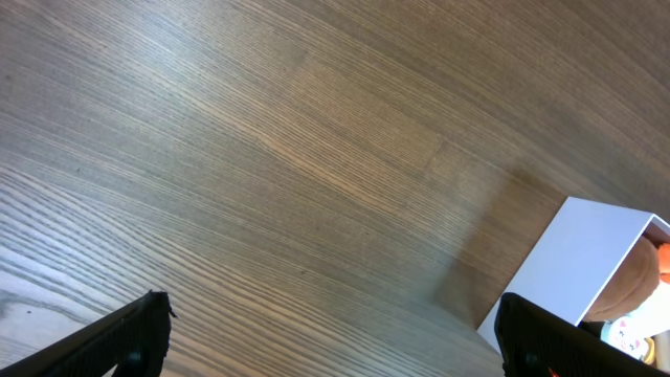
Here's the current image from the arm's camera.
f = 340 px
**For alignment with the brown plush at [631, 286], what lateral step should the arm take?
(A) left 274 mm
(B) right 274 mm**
B

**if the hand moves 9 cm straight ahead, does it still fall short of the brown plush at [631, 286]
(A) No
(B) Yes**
B

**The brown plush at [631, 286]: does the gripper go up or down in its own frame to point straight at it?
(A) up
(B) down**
B

